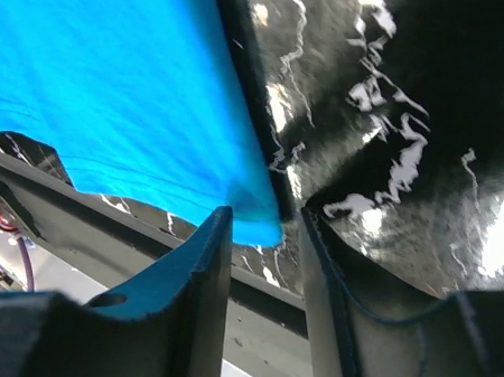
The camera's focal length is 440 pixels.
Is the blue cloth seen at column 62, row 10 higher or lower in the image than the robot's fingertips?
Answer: In the image, the blue cloth seen at column 62, row 10 appears higher than the robot's fingertips.
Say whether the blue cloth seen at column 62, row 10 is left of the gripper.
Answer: yes
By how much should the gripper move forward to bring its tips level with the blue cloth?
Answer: Looks like 4.3 cm.
